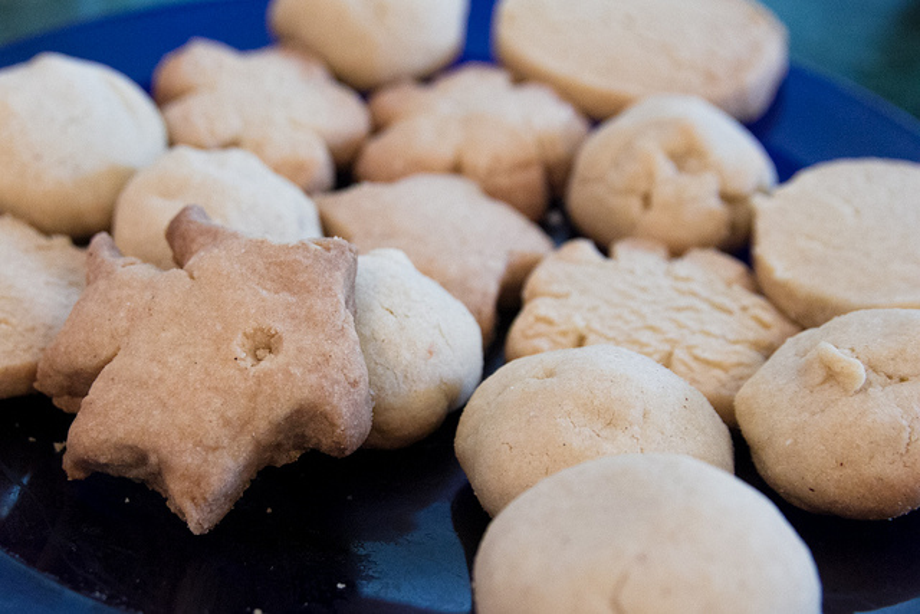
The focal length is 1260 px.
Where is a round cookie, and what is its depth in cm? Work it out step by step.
Location: (654, 311)
Endpoints: (525, 288), (792, 334)
Apparent span = sqrt((792 - 525)^2 + (334 - 288)^2) = 271 px
True span ≈ 5.4 cm
Distance = focal length * true span / apparent span = 1260 * 5.4 / 271 = 25.1 cm
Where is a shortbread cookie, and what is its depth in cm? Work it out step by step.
Location: (209, 363)
Endpoints: (56, 403), (352, 322)
Apparent span = sqrt((352 - 56)^2 + (403 - 322)^2) = 307 px
True span ≈ 5.1 cm
Distance = focal length * true span / apparent span = 1260 * 5.1 / 307 = 20.9 cm
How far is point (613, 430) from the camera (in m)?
0.209
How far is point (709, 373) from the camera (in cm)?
23.7
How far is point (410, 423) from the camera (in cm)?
22.7
